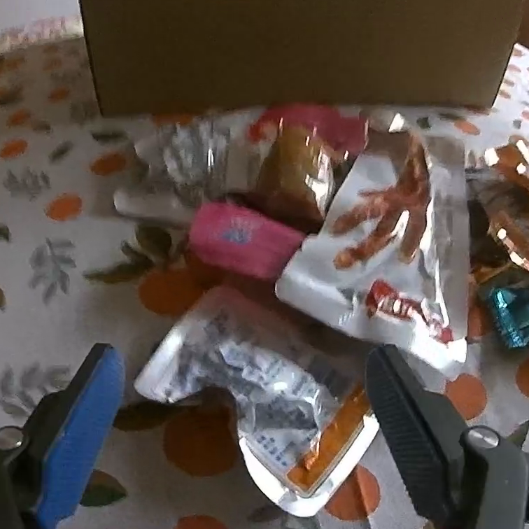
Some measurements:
- To narrow the gap between the pink packet at (243, 238) and the white chicken-feet packet at (390, 245) by nudging only the white chicken-feet packet at (390, 245), which side of the white chicken-feet packet at (390, 245) do you touch, left or right, in the camera's view?
Options: right | left
- right
- To push the pink packet at (243, 238) toward the orange strip, which side of the pink packet at (243, 238) does my hand go on, left or right, from the camera's view?
Options: left | right
- left
- Does the right side of the frame lie nearer to the white chicken-feet packet at (390, 245) than the left side does?
Options: yes | no
- yes
- Scrolling through this picture from its lower end, which of the white chicken-feet packet at (390, 245) or the orange strip do you come across first?
Options: the orange strip | the white chicken-feet packet
- the orange strip
